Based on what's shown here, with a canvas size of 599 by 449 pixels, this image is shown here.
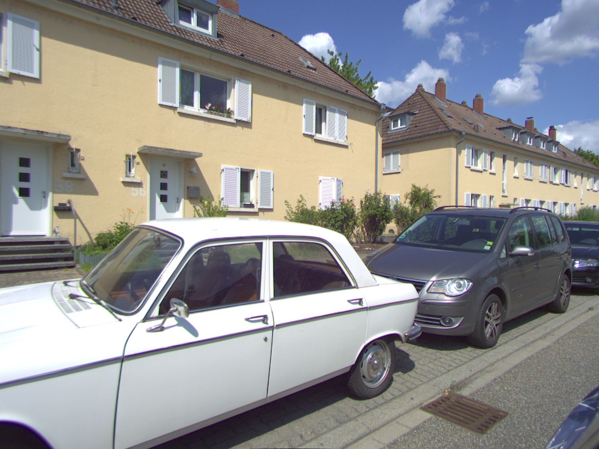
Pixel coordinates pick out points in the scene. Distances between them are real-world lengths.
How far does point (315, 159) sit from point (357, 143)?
2.70 metres

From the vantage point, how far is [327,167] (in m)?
15.3

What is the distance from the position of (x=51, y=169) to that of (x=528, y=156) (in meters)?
30.5

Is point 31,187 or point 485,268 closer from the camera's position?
point 485,268

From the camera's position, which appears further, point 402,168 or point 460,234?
point 402,168

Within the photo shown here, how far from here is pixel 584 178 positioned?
35579mm

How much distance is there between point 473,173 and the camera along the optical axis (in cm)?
2363

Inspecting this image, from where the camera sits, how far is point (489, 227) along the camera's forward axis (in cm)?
743

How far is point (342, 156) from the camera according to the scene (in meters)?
15.8

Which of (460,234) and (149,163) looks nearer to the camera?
(460,234)

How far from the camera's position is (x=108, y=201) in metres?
9.89

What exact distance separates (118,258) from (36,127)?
803 cm

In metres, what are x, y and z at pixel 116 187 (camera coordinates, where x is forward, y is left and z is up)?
(10.03, 4.99, 0.97)

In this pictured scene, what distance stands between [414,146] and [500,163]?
653cm

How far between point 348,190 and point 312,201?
2.17m

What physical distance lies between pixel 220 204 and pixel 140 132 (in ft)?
10.0

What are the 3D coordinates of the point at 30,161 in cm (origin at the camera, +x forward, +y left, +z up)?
(895, 657, 149)

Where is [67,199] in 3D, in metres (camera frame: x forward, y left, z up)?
(9.26, 5.85, 0.59)

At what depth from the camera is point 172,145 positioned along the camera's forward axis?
1104 cm

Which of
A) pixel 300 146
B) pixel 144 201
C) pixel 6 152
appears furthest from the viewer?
pixel 300 146

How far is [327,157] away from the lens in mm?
15253

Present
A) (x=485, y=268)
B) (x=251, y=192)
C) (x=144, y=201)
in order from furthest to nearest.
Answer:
(x=251, y=192), (x=144, y=201), (x=485, y=268)

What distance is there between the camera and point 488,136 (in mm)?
23597
